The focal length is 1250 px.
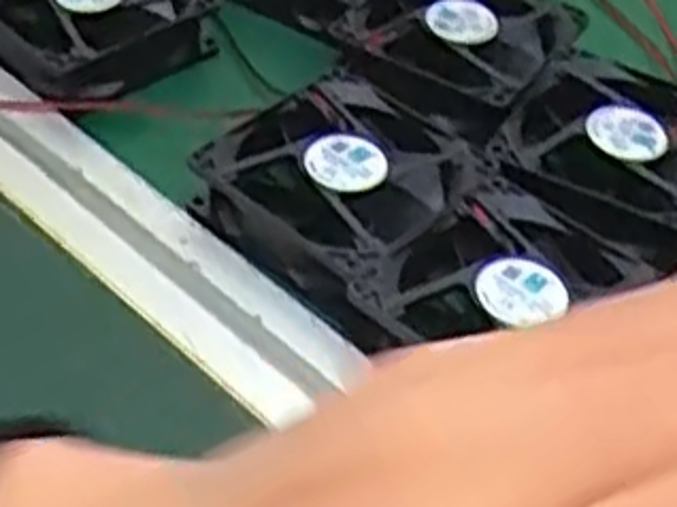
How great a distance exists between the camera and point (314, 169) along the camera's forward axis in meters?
0.435

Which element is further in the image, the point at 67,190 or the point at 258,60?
the point at 258,60

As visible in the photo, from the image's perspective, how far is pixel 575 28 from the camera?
0.507 m

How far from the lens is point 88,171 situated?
453 millimetres

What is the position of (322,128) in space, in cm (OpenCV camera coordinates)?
(-0.6, -4.5, 45.3)

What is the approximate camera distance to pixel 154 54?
49.7cm

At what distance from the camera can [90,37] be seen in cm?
49.2

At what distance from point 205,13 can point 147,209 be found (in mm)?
104

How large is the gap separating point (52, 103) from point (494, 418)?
1.191 ft

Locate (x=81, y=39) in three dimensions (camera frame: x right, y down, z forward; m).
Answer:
(-0.102, -0.085, 0.488)

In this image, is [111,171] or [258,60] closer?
[111,171]

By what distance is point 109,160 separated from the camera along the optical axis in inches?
17.75

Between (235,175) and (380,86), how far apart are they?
0.081 metres

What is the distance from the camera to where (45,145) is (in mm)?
457

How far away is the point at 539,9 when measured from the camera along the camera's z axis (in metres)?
0.518

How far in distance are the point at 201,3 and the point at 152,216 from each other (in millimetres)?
109

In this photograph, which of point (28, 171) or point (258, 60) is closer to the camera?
point (28, 171)

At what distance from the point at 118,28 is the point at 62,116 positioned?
0.045 meters

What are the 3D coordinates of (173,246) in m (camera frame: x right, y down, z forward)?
(-0.058, -0.003, 0.434)

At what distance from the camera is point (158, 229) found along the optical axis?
43.7cm

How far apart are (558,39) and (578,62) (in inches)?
0.86
